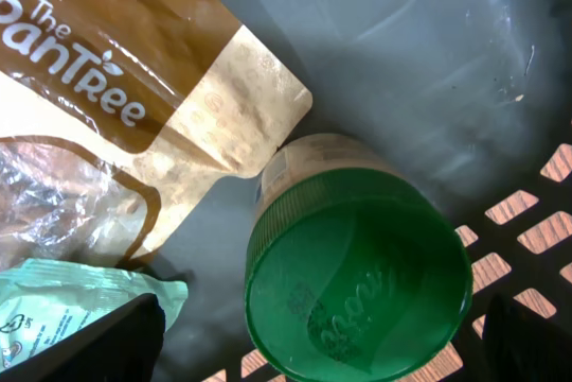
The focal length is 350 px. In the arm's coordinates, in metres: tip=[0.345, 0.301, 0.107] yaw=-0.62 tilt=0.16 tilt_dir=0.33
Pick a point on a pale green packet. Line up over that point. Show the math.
Pale green packet: pixel (57, 309)
Going straight down, the gripper lands at: (290, 203)
Error right in the picture ≈ -0.103 m
Error up in the picture ≈ -0.035 m
Picture right, in the arm's axes = (cos(yaw), sin(yaw)) = (cos(-0.62), sin(-0.62)) = (0.814, -0.581)
Picture up, in the arm's axes = (-sin(yaw), cos(yaw)) = (0.581, 0.814)
Move = error right · picture right + error up · picture up = -0.103 · (0.814, -0.581) + (-0.035) · (0.581, 0.814) = (-0.104, 0.031) m
Goal = tip + move = (0.345, 0.301) + (-0.104, 0.031) = (0.241, 0.332) m
Distance to move = √((-0.104)² + 0.031²) = 0.109 m
Lined up to begin with (within 0.02 m)? 0.109 ≥ 0.02, so no
